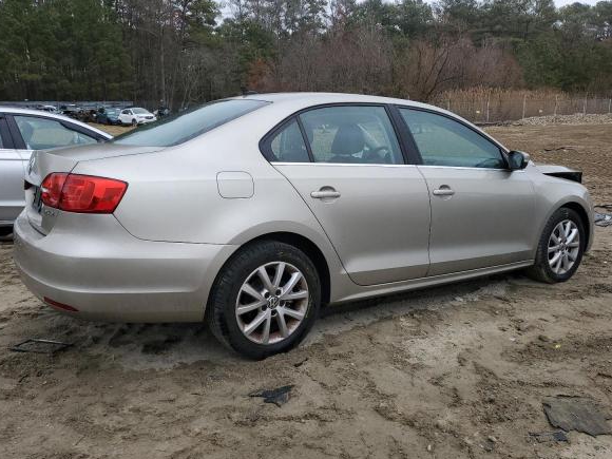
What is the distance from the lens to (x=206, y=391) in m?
3.12

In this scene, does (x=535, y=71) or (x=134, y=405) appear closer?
(x=134, y=405)

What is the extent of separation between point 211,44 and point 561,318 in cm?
6717

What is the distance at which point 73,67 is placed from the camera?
64.8 metres

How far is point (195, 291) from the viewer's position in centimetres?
311

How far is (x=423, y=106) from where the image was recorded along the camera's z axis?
174 inches

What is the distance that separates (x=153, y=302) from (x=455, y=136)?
2546 millimetres

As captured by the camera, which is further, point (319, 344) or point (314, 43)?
point (314, 43)

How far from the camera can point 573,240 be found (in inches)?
200

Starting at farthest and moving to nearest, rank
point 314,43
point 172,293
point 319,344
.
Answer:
point 314,43
point 319,344
point 172,293

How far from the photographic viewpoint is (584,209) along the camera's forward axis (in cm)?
513

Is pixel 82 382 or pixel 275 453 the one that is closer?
pixel 275 453

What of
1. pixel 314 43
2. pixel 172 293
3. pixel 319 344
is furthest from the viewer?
pixel 314 43

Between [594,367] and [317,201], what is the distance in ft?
6.10

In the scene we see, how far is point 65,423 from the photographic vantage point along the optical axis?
2.83 m

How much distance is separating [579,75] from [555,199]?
70.7 metres

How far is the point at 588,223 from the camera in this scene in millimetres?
5199

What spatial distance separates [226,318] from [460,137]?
7.57ft

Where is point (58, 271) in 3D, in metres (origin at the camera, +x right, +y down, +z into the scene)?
(-1.23, 0.21, 3.04)

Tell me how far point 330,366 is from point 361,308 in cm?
100

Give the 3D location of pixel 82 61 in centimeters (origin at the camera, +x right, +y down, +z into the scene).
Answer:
(-2382, -1790, 6535)

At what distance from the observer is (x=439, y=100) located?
4207 cm

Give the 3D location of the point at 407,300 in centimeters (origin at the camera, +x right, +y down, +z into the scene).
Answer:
(76, 53, 454)
